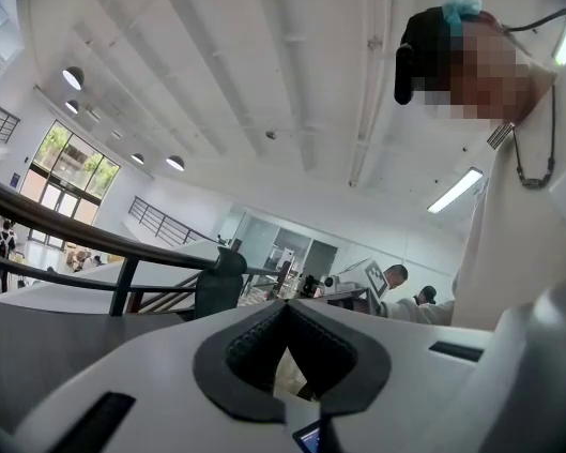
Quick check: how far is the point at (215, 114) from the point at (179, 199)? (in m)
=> Estimated: 3.01m.
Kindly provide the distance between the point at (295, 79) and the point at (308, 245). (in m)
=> About 4.18m, straight-line.
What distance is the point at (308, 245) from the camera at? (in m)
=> That's 4.93m.
